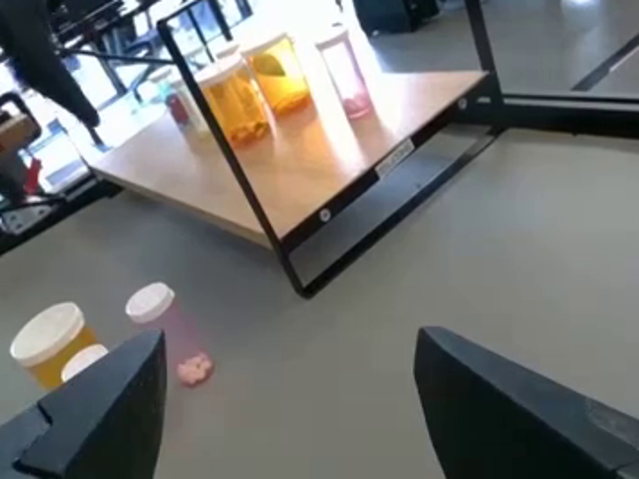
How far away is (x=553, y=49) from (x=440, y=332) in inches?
113.99

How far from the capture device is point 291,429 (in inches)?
10.81

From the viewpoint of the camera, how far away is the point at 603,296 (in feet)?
0.901

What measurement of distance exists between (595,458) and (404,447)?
18.9 cm

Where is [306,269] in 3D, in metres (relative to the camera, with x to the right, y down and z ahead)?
(-0.010, 0.020, 0.381)

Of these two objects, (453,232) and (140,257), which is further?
(140,257)

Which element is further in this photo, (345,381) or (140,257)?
(140,257)

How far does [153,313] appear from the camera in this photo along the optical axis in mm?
300

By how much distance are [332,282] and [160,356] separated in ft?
0.874

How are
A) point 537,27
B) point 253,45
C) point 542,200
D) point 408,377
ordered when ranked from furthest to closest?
1. point 537,27
2. point 253,45
3. point 542,200
4. point 408,377

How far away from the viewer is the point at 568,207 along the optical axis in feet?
1.117

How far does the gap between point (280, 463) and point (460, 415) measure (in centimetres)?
18.7

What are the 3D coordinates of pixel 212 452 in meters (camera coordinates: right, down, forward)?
(-0.052, 0.105, 0.280)

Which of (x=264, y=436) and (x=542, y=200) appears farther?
(x=542, y=200)

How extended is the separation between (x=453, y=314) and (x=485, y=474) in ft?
0.724

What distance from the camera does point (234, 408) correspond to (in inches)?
11.88

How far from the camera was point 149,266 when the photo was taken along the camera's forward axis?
47.7 centimetres

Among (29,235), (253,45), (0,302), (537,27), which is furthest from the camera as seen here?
(537,27)

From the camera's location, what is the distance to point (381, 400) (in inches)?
10.65

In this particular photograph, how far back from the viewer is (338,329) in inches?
12.80

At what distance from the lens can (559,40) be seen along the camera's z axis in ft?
9.000

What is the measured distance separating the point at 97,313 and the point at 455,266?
0.273 metres

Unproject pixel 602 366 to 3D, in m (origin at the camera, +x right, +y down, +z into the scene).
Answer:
(0.111, 0.051, 0.244)
